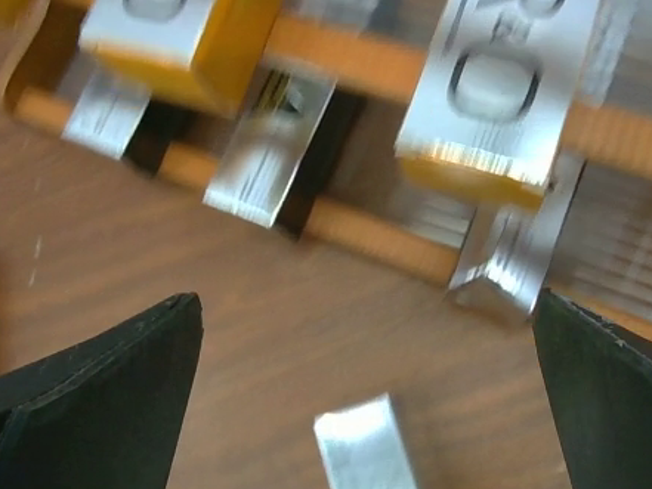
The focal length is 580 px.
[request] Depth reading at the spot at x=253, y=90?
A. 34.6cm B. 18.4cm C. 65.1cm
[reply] A
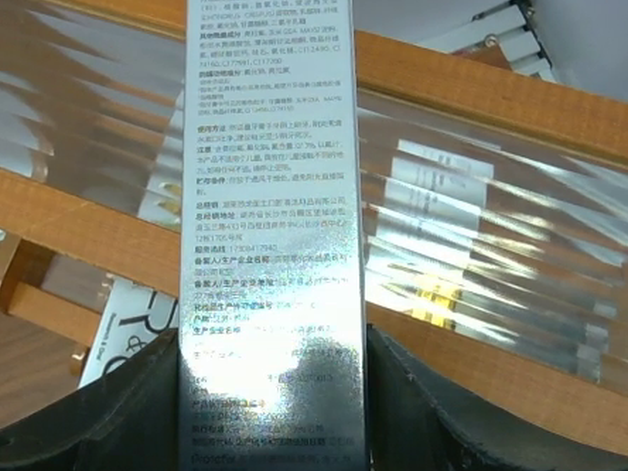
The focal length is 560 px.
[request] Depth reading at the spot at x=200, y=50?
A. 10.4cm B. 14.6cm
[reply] B
